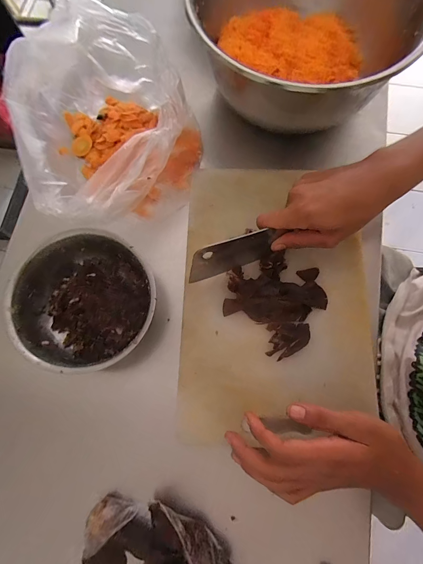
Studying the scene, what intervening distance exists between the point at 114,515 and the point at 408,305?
1.549 feet

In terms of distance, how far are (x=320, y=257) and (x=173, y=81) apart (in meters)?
0.292

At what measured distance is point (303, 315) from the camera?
339 millimetres

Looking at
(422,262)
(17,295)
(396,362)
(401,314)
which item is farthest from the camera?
(422,262)

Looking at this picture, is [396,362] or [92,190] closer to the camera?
[92,190]

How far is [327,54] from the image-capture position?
0.416 metres

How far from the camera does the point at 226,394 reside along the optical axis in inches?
12.60

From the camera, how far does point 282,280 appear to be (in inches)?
13.99

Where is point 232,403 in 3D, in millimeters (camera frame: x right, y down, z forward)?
(24, 140, 317)

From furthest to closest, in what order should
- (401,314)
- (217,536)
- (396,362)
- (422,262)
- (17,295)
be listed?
(422,262)
(401,314)
(396,362)
(17,295)
(217,536)

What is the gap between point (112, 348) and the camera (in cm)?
32.9

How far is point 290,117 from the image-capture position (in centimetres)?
38.5

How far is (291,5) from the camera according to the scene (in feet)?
1.448

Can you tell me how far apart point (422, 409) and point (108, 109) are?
0.614 meters

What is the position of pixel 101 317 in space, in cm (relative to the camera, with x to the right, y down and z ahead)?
(-12.7, 4.2, 33.0)

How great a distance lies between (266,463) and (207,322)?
0.526ft

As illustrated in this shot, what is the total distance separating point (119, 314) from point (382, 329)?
1.222 feet

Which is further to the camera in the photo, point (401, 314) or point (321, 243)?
point (401, 314)

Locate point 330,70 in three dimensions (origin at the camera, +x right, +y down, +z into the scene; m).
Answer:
(0.172, -0.305, 0.417)

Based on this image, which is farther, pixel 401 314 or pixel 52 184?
pixel 401 314

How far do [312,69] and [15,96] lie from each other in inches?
15.17

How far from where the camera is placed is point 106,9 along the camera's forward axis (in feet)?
1.182

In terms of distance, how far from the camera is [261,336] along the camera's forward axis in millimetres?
337
